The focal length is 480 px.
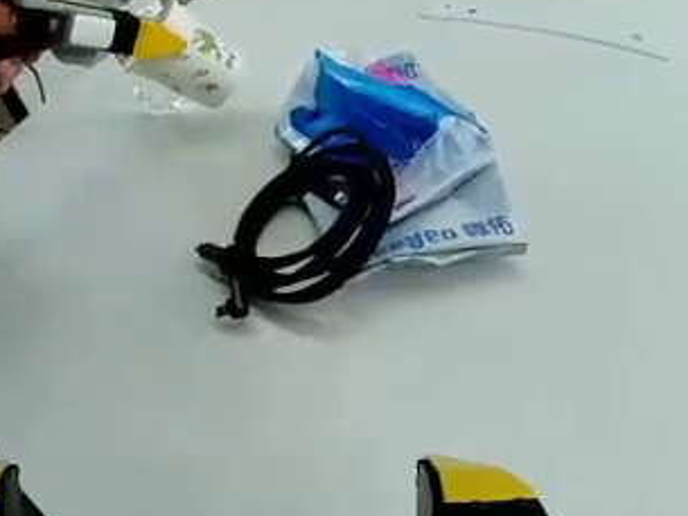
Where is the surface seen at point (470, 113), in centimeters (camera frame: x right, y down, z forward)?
(9.4, -10.1, 32.4)

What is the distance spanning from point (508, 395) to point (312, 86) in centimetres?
24.1

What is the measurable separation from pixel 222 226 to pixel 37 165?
275 mm

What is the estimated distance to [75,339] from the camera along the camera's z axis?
0.821ft

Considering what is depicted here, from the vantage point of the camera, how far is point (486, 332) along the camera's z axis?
22.1cm

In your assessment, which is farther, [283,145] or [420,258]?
[283,145]

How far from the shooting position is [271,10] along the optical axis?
591 millimetres

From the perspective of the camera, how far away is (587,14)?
1.512ft

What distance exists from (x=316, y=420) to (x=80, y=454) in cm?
12.1

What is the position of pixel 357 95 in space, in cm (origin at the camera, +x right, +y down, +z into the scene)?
(1.2, -10.2, 29.2)

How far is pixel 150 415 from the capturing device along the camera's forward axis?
212 millimetres

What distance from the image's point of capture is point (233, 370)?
0.737ft

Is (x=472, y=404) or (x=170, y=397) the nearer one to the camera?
(x=472, y=404)

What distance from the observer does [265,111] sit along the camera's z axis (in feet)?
1.292

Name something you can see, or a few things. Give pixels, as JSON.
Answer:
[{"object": "bottle", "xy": [174, 64]}, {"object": "desk", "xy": [655, 251]}]

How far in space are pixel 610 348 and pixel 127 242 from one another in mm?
302

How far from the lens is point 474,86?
0.371 m

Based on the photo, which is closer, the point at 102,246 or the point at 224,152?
the point at 102,246
